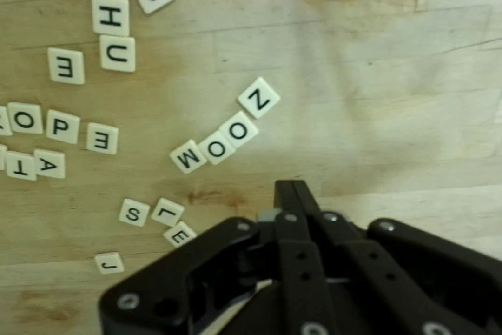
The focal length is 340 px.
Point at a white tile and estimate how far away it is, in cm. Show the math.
Position in the image: (66, 59)
Edges: (49, 66), (83, 66)
Apparent span = 83 − 49 = 34 px
Actual span ≈ 2.0 cm
Distance = focal length × actual span / apparent span = 340 × 2.0 / 34 = 20.0 cm
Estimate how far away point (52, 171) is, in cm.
23.1
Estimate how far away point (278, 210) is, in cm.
14.3
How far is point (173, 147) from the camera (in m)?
0.224
